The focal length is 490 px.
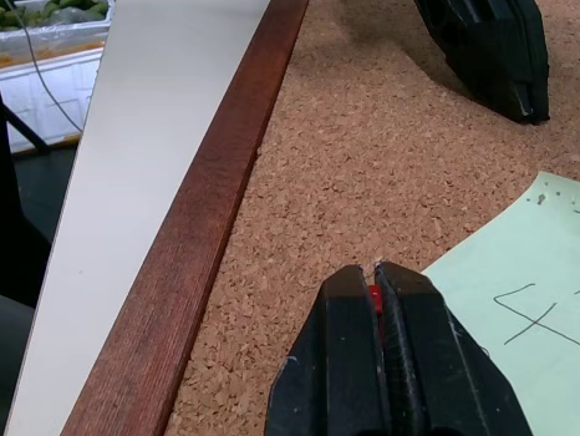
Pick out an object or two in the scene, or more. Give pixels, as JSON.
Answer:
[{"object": "red pin", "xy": [375, 297]}]

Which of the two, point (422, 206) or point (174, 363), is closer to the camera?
point (174, 363)

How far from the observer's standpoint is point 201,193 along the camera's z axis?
0.456 feet

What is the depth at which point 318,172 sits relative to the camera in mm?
145

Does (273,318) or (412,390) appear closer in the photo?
(412,390)

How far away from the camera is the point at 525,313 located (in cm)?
10.4

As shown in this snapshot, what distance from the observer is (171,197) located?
14.6 centimetres

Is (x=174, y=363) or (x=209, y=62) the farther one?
(x=209, y=62)

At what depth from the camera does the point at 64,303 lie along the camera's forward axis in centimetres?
12.0

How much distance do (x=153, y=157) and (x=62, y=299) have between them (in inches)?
2.24

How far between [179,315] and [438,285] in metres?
0.058

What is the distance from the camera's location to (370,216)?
0.131m

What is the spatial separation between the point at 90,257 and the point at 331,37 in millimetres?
138

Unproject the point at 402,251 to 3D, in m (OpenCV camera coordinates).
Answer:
(0.028, 0.008, 0.121)

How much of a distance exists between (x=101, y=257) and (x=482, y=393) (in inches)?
3.98

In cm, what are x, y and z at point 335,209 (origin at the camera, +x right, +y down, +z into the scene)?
(1.2, -0.2, 13.3)

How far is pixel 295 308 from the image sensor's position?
11.1 cm

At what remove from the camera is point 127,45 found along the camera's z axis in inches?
8.84
